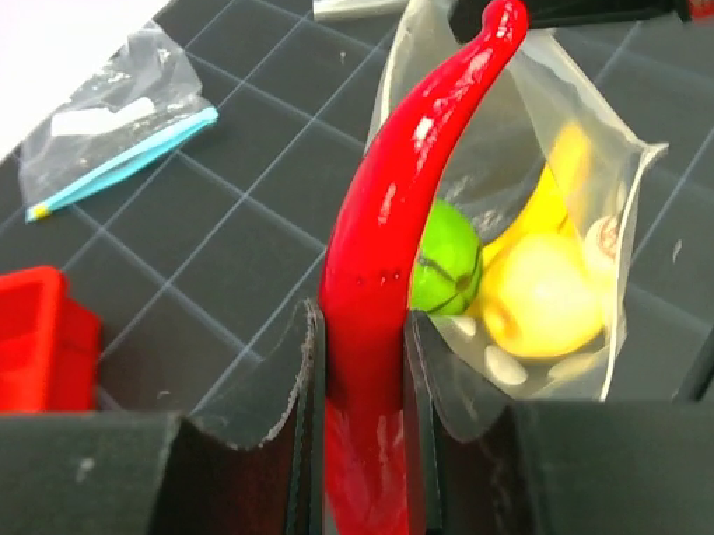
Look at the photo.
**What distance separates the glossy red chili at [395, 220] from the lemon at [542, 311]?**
around 21.6 centimetres

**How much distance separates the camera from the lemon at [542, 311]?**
around 30.8 centimetres

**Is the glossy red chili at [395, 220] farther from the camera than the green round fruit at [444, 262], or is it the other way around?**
the green round fruit

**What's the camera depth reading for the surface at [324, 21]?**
around 60.9 centimetres

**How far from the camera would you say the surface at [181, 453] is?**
around 3.8 centimetres

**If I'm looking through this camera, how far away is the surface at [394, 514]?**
around 15.4 centimetres

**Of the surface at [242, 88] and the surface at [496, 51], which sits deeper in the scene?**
the surface at [242, 88]

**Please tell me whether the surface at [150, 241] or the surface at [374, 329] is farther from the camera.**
the surface at [150, 241]

